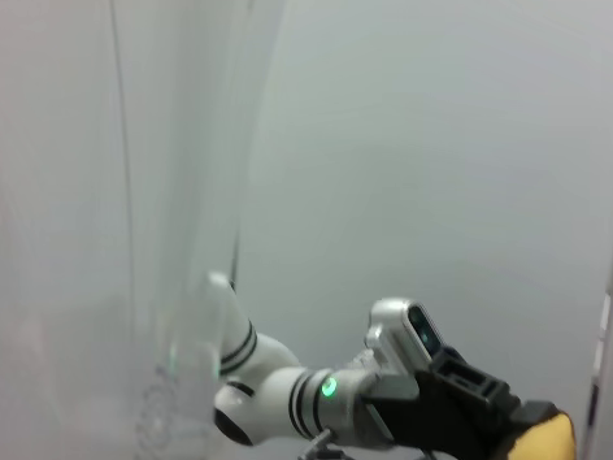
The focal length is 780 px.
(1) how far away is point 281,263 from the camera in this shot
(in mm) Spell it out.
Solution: seven hundred eighty-six millimetres
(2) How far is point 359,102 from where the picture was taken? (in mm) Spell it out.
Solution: seven hundred forty-six millimetres
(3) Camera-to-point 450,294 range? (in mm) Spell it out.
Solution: seven hundred sixty-eight millimetres
